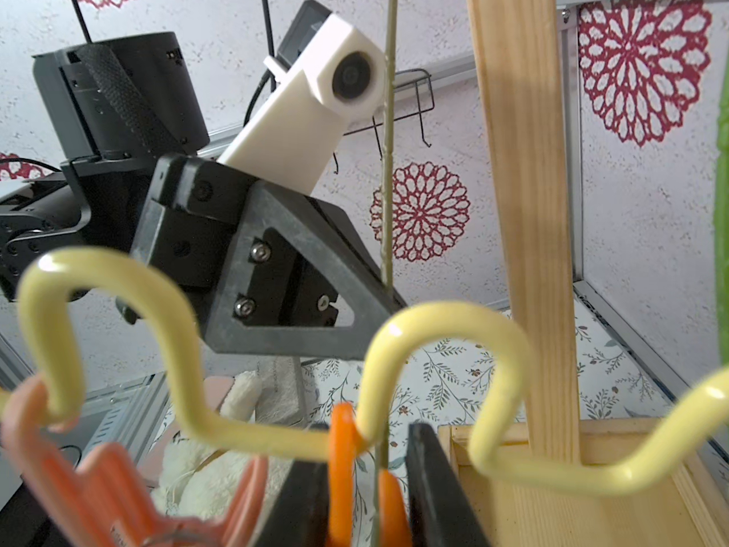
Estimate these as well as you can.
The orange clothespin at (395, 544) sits 26mm from the gripper's fingertips.
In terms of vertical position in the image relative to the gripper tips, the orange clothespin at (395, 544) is further down.
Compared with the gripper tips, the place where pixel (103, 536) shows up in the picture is lower.
